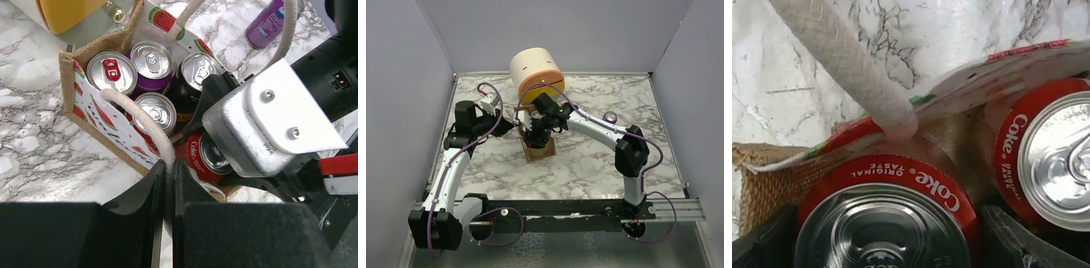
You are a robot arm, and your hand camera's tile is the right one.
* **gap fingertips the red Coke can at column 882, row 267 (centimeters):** 3.6
